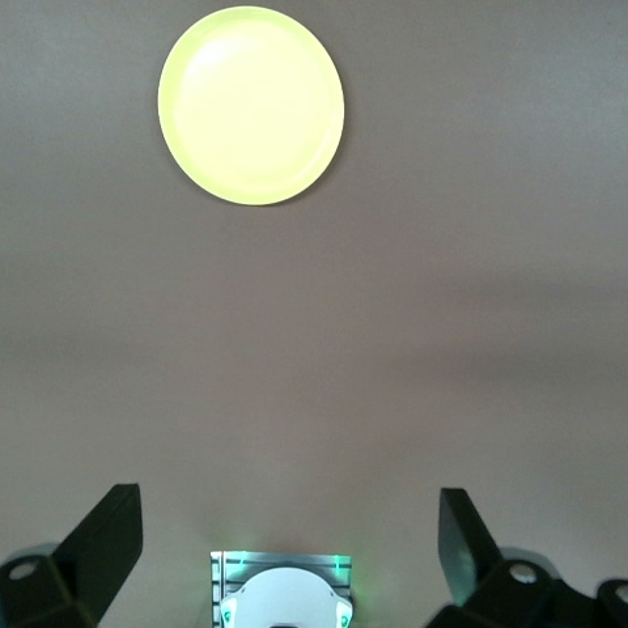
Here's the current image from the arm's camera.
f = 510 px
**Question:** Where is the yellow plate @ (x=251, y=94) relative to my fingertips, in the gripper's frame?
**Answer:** left 6.3 cm; up 24.1 cm; forward 37.4 cm

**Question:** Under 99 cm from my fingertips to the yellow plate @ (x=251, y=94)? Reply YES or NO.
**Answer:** YES

